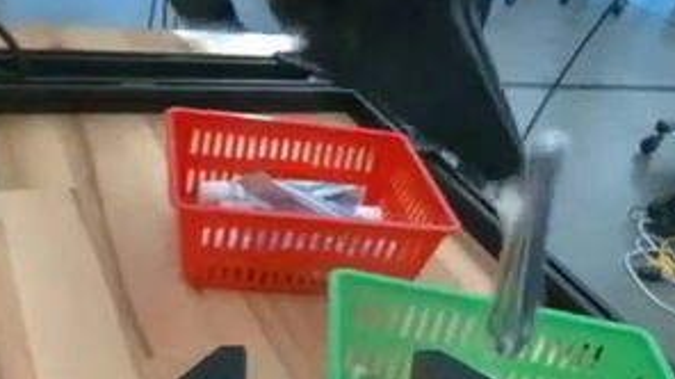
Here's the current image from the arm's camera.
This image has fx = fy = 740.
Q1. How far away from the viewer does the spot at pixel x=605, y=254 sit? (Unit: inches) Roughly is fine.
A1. The depth is 91 inches.

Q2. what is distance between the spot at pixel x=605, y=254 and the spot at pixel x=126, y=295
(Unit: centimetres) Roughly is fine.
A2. 215 centimetres or so.

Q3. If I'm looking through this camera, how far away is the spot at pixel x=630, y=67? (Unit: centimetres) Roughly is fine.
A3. Roughly 419 centimetres from the viewpoint.

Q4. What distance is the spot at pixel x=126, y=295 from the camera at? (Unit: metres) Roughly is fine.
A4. Maybe 0.37 metres.

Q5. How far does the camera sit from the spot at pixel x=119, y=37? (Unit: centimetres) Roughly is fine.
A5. That's 65 centimetres.

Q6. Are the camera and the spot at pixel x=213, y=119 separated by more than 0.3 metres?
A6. Yes

